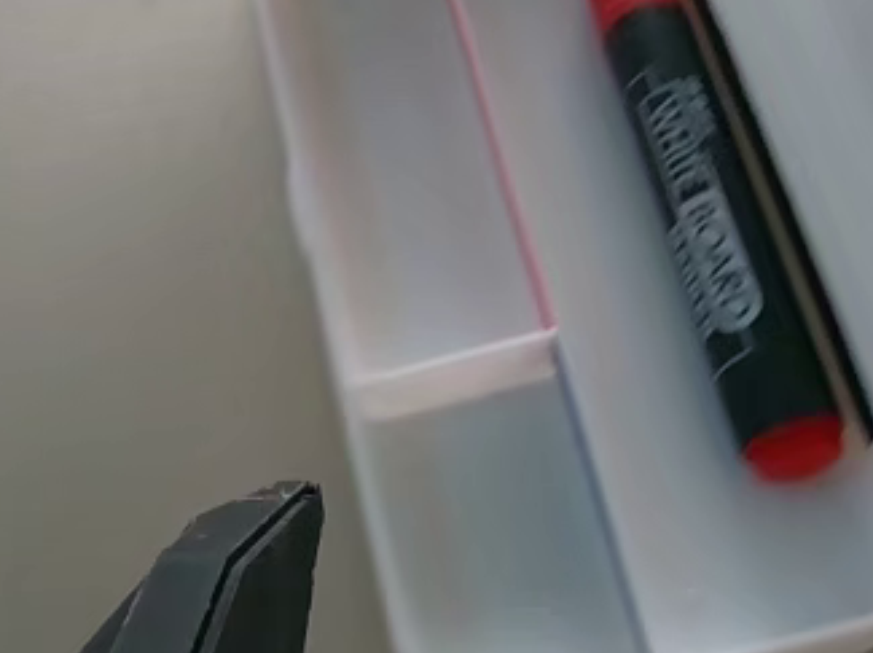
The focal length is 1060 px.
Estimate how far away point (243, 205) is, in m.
0.22
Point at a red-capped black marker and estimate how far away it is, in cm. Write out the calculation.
Pixel: (769, 380)
Edges: (664, 205), (744, 174)
Size in the image = √((744 − 664)² + (205 − 174)²) = 86 px
Actual size ≈ 1.5 cm
Distance from the camera = focal length × actual size ÷ size in the image = 1060 × 1.5 ÷ 86 = 18.5 cm
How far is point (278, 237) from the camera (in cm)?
21.3
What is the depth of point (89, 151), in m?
0.22
